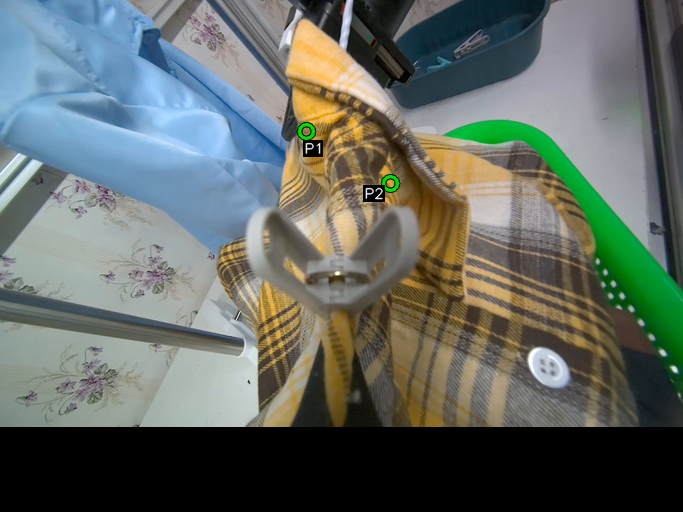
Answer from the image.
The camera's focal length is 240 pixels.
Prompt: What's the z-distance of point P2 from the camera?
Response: approximately 10.4 cm

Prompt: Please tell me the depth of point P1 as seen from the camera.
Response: approximately 12.1 cm

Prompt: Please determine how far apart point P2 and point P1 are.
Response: approximately 5.0 cm

